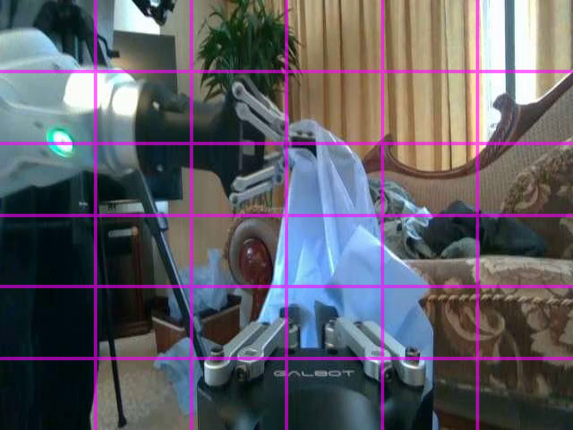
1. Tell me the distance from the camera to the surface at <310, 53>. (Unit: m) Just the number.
2.61
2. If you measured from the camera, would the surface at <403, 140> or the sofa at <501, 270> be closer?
sofa at <501, 270>
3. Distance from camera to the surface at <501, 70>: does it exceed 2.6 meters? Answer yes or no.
No.
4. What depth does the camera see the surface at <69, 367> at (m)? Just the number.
0.72
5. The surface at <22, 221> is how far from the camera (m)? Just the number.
0.66
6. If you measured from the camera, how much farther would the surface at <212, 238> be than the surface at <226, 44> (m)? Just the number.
0.77
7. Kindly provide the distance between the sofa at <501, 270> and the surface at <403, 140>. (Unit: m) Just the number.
1.76
